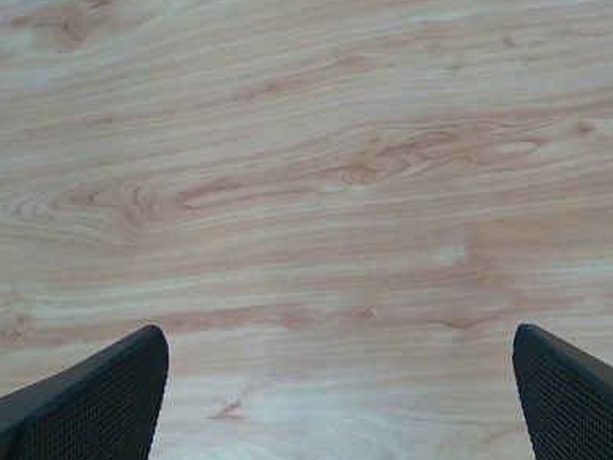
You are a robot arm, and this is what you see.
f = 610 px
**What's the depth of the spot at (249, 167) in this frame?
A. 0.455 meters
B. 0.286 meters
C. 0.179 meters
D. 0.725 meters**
A.

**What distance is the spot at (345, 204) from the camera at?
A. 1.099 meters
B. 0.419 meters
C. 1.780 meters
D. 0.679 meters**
B.

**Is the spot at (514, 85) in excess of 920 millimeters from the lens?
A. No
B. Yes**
A.

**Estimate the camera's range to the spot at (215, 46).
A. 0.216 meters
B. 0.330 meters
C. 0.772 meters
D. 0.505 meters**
D.

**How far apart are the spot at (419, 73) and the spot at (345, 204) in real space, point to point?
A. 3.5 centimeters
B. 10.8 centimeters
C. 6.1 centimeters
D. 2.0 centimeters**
B.

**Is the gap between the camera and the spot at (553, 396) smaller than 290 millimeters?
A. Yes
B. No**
A.

